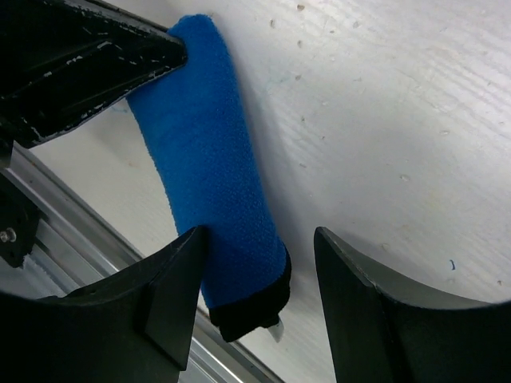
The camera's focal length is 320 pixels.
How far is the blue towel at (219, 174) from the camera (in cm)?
16.9
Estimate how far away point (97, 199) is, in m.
0.237
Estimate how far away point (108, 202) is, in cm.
23.3
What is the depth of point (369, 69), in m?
0.142
